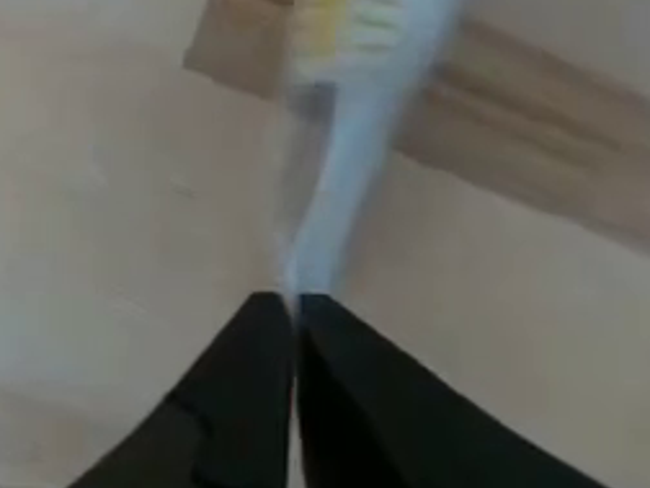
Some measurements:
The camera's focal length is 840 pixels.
The camera sees the yellow-bristled toothbrush located at (x=367, y=1) at a depth of 0.10 m.
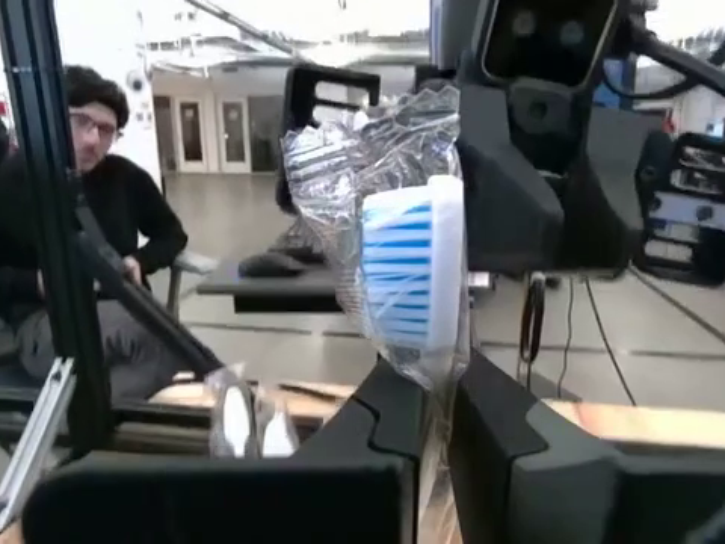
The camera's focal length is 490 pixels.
The camera sees point (x=20, y=494) at a depth of 0.45 m.
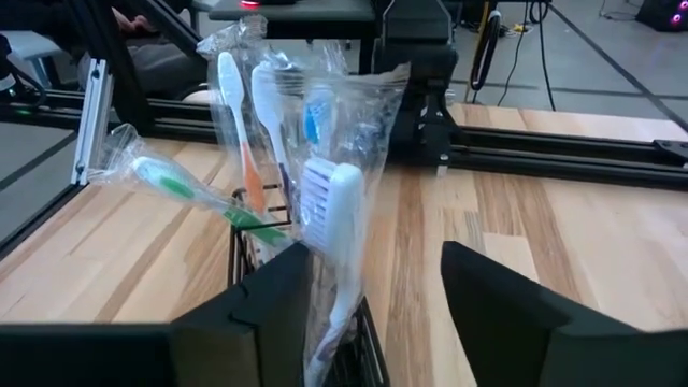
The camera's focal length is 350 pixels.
The camera sees point (x=256, y=190) at a depth of 0.24 m.
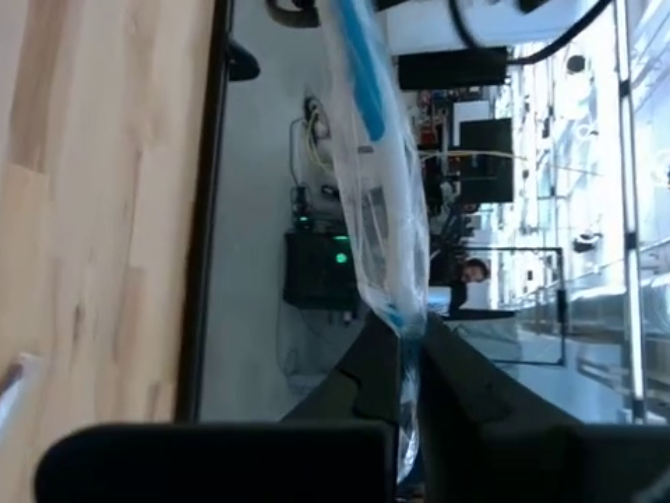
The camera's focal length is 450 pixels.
The camera sees point (x=278, y=122) at a depth of 2.90 m.
